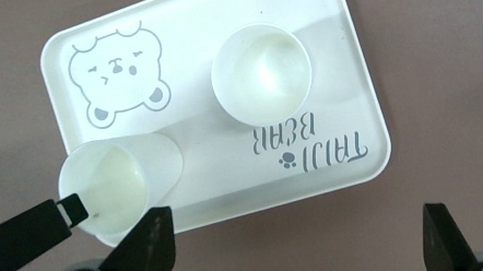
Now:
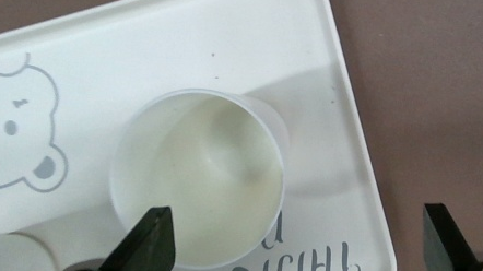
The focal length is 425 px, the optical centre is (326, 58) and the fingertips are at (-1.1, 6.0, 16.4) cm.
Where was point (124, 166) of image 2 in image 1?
[218, 72]
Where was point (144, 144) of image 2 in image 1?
[228, 61]
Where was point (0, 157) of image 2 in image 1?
[127, 90]
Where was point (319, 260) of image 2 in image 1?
[340, 145]
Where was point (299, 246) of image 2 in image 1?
[326, 136]
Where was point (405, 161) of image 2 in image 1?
[394, 76]
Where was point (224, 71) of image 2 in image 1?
[269, 22]
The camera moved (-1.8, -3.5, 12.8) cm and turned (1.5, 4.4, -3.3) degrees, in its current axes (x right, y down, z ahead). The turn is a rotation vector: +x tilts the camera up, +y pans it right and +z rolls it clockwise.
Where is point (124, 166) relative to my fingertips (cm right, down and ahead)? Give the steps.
In image 1: (218, 72)
Lens distortion: small
Without the rotation = (218, 72) rotated by (-1.5, -4.4, 3.3) degrees = (181, 76)
Parallax in y = 76 - 166 = -90 px
Pixels from centre = 76 - 58 = 18 px
Depth = (focal length * move down - pixels from centre * move ahead) / parallax = (425 * (-3.5) - 18 * 12.8) / (-90) = (-1487.5 - 230.4) / (-90) = -1717.9 / (-90) = 19.1 cm
Right of the camera = (x - centre x) * depth / focal length = (124 - 326) * 19.1 / 425 = -9.1 cm
Down from the camera = (y - centre y) * depth / focal length = (166 - 58) * 19.1 / 425 = 4.9 cm
Offset = (right, down, depth) - fingertips = (-9.1, 4.9, 19.1) - (-1.1, 6.0, 16.4) = (-8.0, -1.1, 2.7) cm
If I closed now, would that point be between the fingertips? no
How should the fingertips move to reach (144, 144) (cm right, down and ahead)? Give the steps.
In image 1: (228, 61)
Lens distortion: small
Without the rotation = (228, 61) rotated by (-1.5, -4.4, 3.3) degrees = (193, 66)
Parallax in y = 66 - 144 = -78 px
Pixels from centre = 66 - 58 = 8 px
Depth = (focal length * move down - pixels from centre * move ahead) / parallax = (425 * (-3.5) - 8 * 12.8) / (-78) = (-1487.5 - 102.4) / (-78) = -1589.9 / (-78) = 20.4 cm
Right of the camera = (x - centre x) * depth / focal length = (144 - 326) * 20.4 / 425 = -8.7 cm
Down from the camera = (y - centre y) * depth / focal length = (144 - 58) * 20.4 / 425 = 4.1 cm
Offset = (right, down, depth) - fingertips = (-8.7, 4.1, 20.4) - (-1.1, 6.0, 16.4) = (-7.6, -1.9, 4.0) cm
If I closed now, would that point be between the fingertips? no
